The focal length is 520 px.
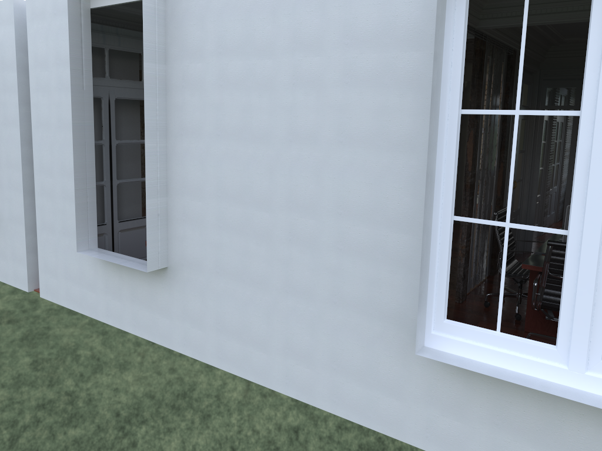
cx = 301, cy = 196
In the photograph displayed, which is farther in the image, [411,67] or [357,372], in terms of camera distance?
[357,372]

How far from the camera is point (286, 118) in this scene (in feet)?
11.1

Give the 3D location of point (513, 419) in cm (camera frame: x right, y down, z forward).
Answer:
(112, 118, 274)

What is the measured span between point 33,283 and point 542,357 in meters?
5.09

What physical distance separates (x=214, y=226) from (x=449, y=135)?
1.92 m

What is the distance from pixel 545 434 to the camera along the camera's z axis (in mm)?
2656

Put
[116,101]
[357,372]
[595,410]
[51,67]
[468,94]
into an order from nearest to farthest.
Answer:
[595,410] < [357,372] < [51,67] < [116,101] < [468,94]

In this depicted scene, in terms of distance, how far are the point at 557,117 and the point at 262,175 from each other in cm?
732

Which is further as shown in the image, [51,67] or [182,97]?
[51,67]

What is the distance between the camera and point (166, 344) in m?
4.33

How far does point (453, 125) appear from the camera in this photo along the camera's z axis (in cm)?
264

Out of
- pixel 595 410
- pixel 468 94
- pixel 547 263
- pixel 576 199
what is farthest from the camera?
pixel 468 94

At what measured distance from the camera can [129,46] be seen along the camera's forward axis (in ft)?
18.3

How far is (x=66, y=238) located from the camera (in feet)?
16.5

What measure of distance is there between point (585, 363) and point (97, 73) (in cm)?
528

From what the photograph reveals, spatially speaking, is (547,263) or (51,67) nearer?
(547,263)

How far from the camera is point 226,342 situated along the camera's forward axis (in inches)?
154

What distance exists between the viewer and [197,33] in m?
3.75

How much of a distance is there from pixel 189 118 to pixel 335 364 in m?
2.05

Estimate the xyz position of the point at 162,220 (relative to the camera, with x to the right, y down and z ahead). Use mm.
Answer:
(-1093, 190, 4111)

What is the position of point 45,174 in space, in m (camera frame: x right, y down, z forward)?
(-2.51, -0.22, 5.12)

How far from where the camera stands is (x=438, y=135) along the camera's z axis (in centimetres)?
267

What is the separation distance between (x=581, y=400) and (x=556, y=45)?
6005 mm
